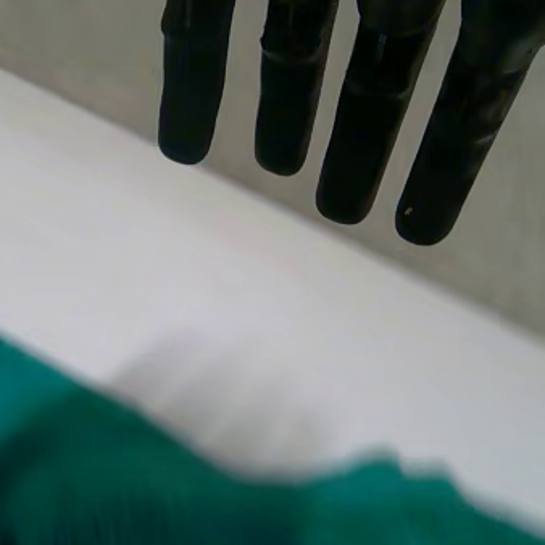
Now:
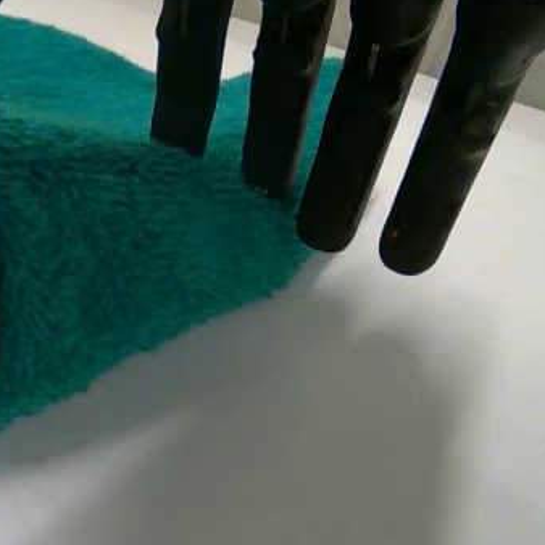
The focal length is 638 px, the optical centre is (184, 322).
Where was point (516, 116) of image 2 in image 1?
[286, 234]
